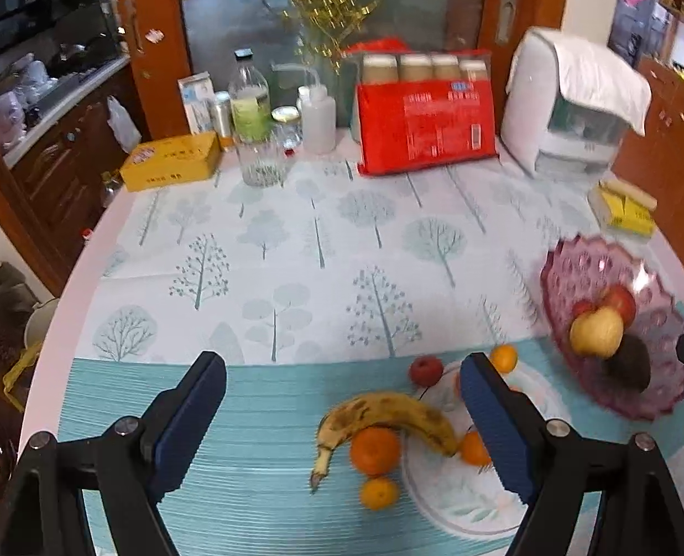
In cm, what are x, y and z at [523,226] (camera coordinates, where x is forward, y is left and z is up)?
(49.6, -29.8, 8.2)

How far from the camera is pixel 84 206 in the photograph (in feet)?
4.056

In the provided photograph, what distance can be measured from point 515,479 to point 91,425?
414mm

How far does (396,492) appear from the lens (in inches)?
9.78

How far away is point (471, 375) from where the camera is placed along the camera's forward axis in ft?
0.337

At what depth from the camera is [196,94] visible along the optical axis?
0.558m

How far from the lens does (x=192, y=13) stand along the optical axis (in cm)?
45.8

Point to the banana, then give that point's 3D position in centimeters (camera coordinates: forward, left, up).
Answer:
[385, 415], at (29.3, -4.0, -12.6)

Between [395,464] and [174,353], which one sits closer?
[395,464]

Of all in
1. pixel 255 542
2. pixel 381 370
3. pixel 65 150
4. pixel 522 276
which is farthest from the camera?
pixel 65 150

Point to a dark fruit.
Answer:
(634, 362)

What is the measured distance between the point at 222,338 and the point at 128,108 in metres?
1.874

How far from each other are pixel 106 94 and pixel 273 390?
6.037 ft

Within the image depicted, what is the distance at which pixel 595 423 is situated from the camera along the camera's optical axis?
294 mm

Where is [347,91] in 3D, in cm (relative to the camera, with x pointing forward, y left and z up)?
(63.2, -1.2, 38.8)

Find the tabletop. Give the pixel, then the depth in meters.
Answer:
[286,245], 0.458 meters

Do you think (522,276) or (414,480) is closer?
(414,480)

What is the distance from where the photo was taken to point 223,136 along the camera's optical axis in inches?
23.43

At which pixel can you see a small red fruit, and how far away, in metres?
(425, 370), 0.320 metres

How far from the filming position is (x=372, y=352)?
363 mm

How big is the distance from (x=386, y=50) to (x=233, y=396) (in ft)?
1.787
